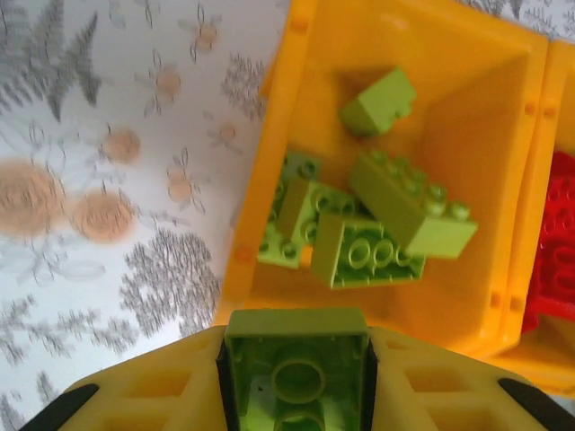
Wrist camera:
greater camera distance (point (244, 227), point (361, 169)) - Point (361, 169).
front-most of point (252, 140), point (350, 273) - Point (350, 273).
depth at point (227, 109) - 20.3cm.
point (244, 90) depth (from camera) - 20.5cm.
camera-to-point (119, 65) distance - 19.0cm.
